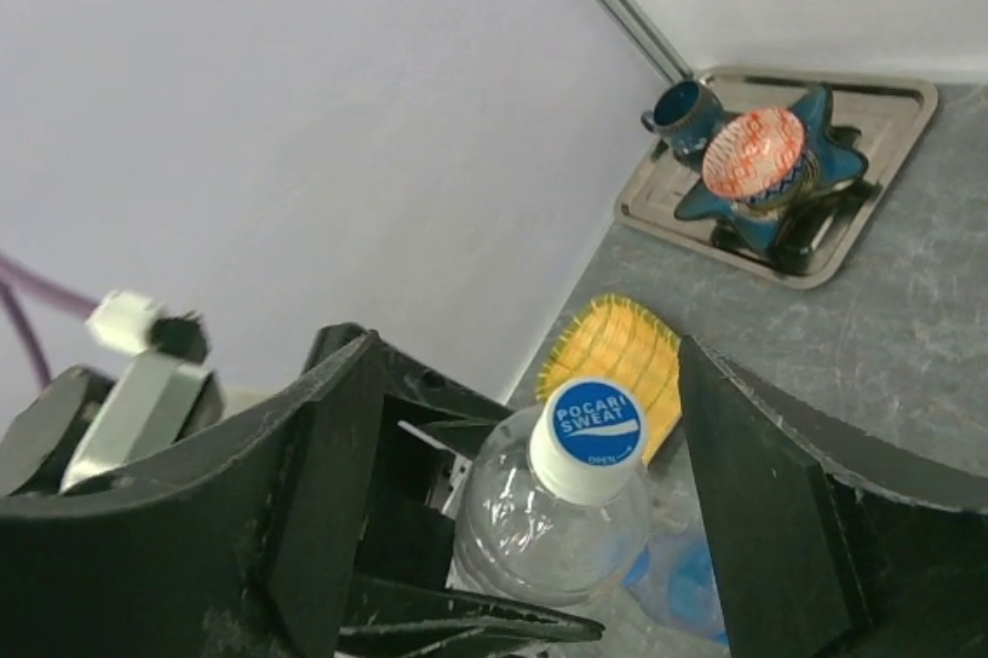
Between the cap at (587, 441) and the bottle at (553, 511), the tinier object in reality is the cap.
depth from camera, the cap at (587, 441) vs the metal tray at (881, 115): closer
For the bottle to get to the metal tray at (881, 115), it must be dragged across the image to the right.
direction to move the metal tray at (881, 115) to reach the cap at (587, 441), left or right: left
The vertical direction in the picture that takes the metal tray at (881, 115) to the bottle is down.
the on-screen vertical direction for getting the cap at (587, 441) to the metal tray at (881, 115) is up
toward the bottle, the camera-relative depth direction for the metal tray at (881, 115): closer
